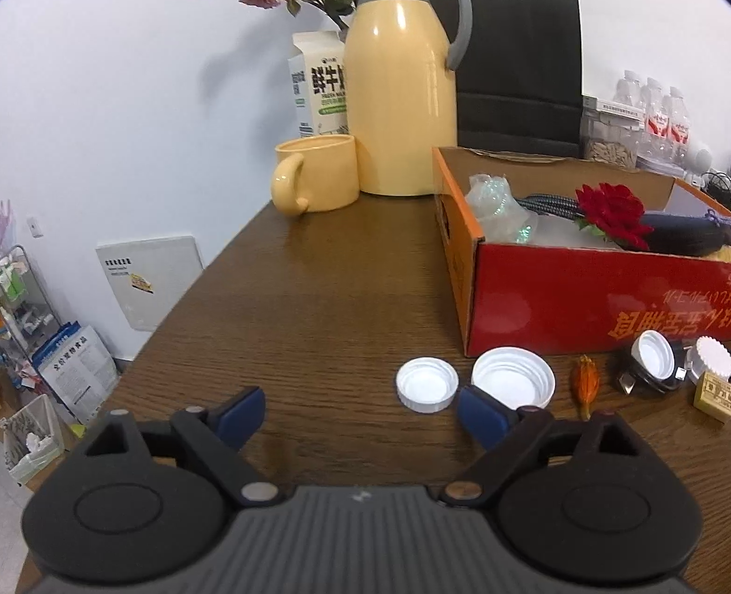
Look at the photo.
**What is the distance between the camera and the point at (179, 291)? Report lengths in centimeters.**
Around 89.6 centimeters

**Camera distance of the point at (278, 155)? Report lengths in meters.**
Around 0.365 meters

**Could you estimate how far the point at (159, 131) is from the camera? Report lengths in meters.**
Around 0.642 meters

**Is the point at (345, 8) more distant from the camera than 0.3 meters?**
Yes

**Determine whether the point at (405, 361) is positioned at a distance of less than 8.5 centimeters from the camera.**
No

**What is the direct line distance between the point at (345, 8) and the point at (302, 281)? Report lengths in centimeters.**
Around 44.2 centimeters

